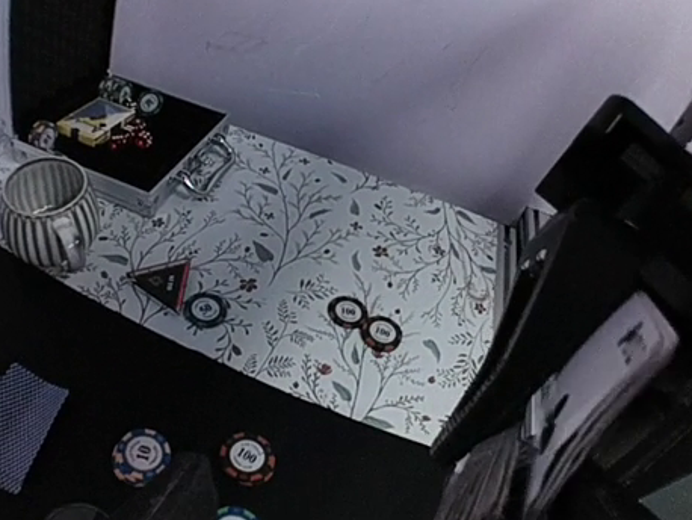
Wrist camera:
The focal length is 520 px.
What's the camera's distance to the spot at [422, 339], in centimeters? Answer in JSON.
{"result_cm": 50.7}
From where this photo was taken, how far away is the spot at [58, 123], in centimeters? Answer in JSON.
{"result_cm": 55.8}
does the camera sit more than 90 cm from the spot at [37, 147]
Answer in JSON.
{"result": false}
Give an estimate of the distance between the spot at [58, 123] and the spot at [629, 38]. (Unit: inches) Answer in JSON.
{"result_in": 28.7}
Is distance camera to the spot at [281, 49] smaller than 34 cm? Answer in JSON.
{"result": false}
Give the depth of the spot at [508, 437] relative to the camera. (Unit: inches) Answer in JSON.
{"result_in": 4.2}
